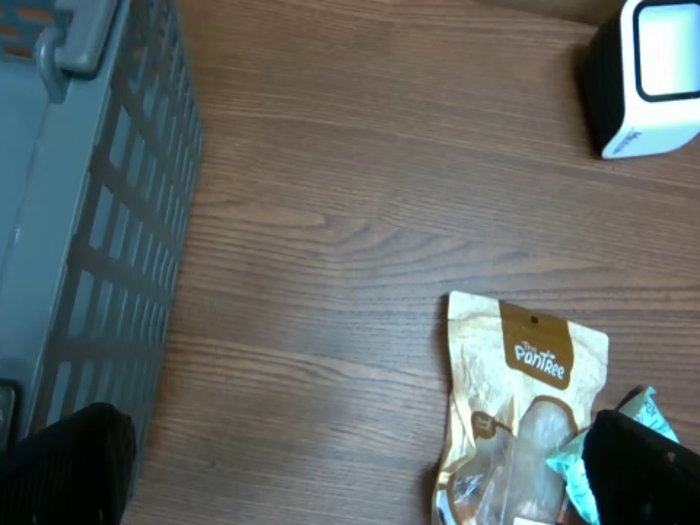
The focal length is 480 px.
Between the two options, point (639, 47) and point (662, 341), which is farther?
point (662, 341)

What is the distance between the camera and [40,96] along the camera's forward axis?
1.362 feet

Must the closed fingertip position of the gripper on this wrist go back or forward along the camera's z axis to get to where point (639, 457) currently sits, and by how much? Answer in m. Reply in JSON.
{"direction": "back", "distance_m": 0.017}

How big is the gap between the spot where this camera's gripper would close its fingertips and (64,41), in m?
0.154

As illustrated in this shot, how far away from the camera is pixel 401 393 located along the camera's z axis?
1.303 ft

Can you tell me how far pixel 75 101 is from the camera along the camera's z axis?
0.502 feet

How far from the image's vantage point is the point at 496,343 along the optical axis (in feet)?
1.227

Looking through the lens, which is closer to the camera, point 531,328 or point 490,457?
point 490,457

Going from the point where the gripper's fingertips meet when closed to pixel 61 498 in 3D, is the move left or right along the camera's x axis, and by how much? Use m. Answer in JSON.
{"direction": "left", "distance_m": 0.048}

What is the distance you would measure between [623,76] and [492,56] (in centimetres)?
12.6

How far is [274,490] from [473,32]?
463 mm

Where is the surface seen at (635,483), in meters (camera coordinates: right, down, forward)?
(0.048, 0.038, 0.079)

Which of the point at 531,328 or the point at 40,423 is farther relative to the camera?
the point at 531,328

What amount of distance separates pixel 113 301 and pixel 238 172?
0.228 metres

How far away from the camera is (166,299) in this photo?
0.347 m

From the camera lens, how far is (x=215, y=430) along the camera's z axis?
37.9 cm

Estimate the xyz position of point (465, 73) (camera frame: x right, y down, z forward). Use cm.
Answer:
(11.4, -18.6, 46.5)

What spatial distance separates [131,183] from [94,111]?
7.7cm

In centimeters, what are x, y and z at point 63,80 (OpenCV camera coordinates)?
(-9.3, -5.9, 15.3)

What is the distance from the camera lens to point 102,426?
0.292ft

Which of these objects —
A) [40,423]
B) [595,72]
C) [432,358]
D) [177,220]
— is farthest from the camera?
[595,72]

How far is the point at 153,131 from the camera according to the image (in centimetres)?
25.4

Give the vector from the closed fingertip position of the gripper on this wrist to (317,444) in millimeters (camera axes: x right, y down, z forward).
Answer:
(-27, 113, 288)

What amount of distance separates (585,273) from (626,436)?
39.0 cm

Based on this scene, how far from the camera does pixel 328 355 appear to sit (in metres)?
0.399

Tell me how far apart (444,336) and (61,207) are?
0.326 meters

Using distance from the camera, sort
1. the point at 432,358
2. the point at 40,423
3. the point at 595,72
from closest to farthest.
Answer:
1. the point at 40,423
2. the point at 432,358
3. the point at 595,72
